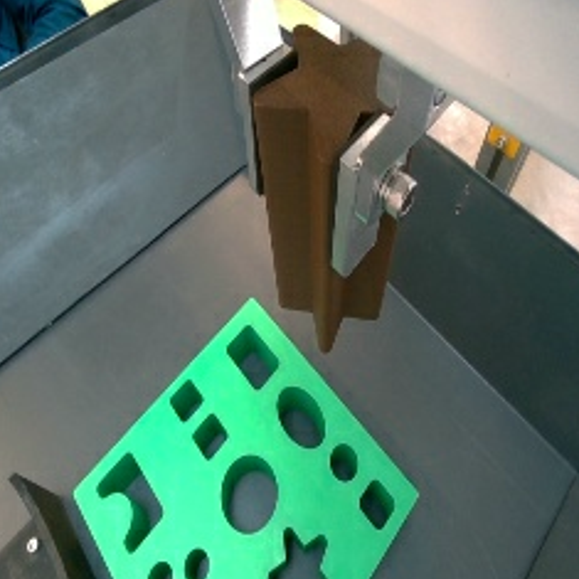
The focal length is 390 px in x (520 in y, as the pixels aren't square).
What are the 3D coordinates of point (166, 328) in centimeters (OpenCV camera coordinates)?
(-15.6, 3.7, 48.4)

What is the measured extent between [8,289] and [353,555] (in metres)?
0.455

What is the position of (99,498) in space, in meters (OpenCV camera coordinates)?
(-0.177, 0.147, 0.354)

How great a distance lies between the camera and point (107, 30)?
0.439 metres

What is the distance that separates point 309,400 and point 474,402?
0.193 m

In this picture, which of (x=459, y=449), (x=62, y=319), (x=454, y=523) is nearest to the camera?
(x=454, y=523)

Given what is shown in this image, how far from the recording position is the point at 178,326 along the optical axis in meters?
0.486

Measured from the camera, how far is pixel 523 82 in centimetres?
6.3

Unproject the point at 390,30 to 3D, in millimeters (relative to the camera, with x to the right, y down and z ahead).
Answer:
(20, -38, 76)

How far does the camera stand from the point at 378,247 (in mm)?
158

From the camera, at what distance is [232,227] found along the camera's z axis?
551 millimetres

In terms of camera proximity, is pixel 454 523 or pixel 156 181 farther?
pixel 156 181

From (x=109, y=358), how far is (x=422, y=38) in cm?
47.8

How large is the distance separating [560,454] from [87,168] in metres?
0.608

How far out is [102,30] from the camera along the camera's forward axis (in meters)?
0.436

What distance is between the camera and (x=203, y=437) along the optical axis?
0.396m

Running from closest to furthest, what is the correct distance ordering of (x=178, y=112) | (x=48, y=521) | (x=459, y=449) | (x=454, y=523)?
(x=48, y=521)
(x=454, y=523)
(x=459, y=449)
(x=178, y=112)

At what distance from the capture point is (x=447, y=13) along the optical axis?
0.067 metres

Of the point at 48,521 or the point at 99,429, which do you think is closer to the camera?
the point at 48,521

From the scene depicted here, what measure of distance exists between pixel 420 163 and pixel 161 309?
1.106 ft

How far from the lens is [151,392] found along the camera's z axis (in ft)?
1.473

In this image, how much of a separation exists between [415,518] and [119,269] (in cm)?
43.3

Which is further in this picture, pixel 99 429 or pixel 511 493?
pixel 99 429
